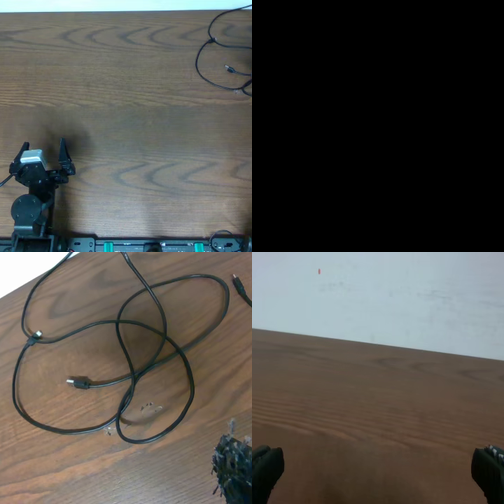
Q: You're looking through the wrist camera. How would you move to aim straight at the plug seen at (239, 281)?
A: right: 19.1 centimetres, then up: 6.2 centimetres
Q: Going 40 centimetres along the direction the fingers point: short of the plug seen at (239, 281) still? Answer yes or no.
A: no
